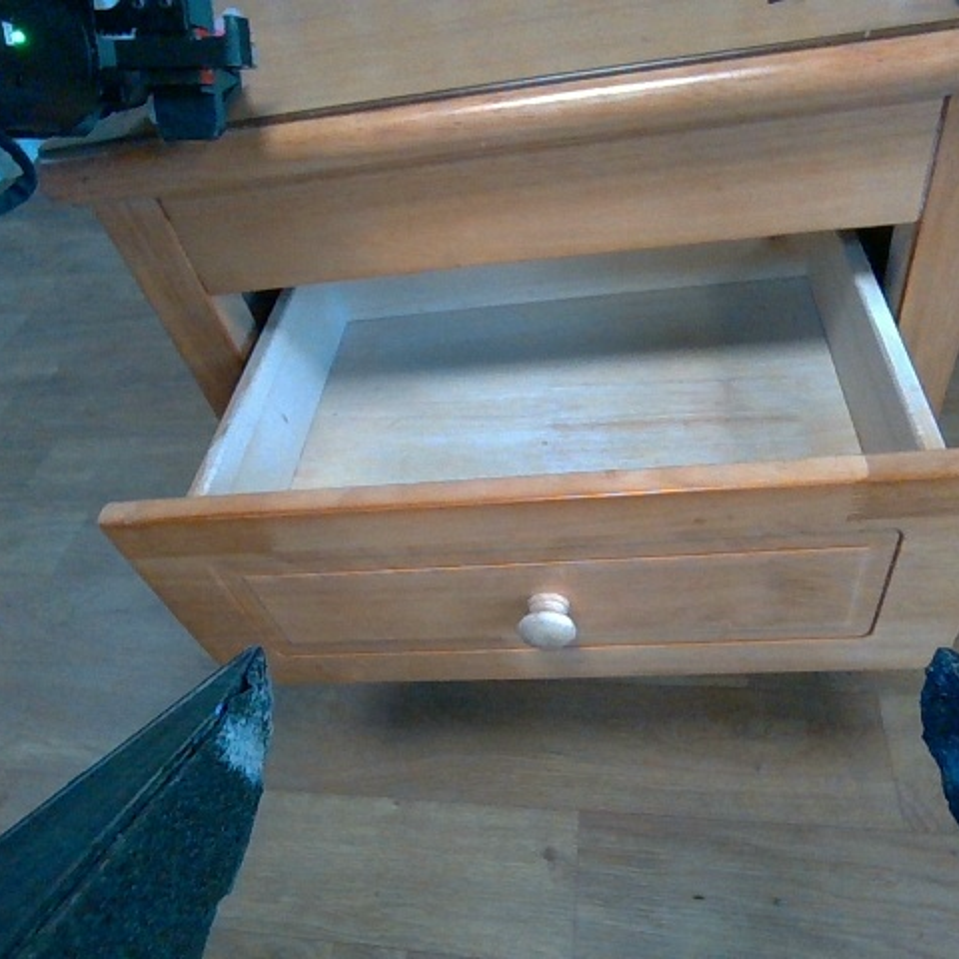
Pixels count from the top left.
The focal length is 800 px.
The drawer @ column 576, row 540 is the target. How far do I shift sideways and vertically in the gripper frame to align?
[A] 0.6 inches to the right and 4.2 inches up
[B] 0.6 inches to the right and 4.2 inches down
[B] 0.6 inches to the right and 4.2 inches down
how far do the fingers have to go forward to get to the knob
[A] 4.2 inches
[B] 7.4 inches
[B] 7.4 inches
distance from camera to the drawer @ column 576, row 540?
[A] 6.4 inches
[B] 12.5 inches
[B] 12.5 inches
